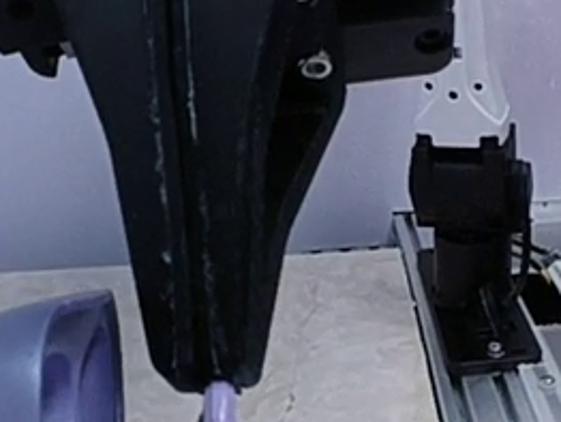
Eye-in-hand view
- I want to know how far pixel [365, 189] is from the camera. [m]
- 0.805 m.
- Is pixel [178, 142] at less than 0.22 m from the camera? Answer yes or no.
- Yes.
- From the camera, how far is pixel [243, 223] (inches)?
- 4.0 in.
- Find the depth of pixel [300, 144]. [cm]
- 13.9 cm.
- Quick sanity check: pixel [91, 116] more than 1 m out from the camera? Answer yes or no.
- No.
